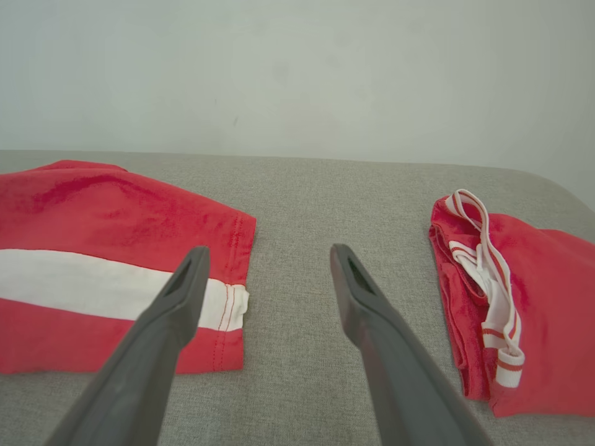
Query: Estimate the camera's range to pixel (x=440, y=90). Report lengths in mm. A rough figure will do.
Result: Somewhere near 526 mm.
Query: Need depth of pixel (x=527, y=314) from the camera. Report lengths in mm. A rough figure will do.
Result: Depth: 200 mm.
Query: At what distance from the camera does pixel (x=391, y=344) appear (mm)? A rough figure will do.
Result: Close to 70 mm.
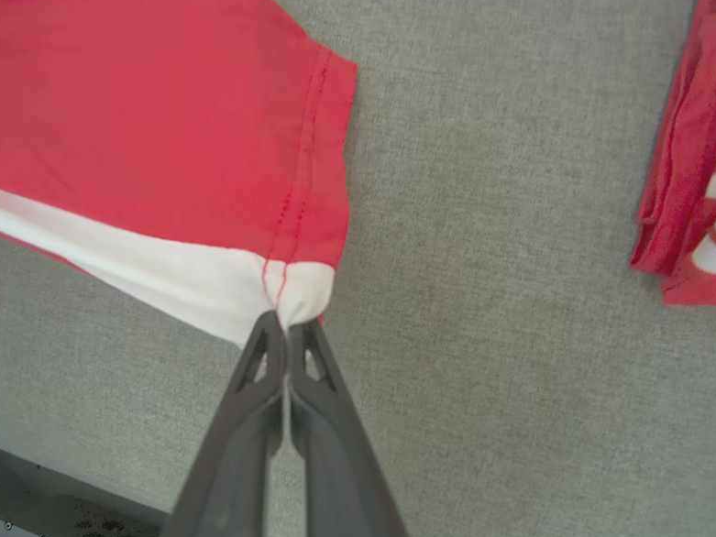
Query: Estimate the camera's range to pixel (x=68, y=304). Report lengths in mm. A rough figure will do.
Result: Somewhere near 207 mm.
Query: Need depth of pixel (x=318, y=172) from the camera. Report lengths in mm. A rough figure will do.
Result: Depth: 190 mm.
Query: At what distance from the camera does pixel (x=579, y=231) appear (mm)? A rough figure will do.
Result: Close to 193 mm.
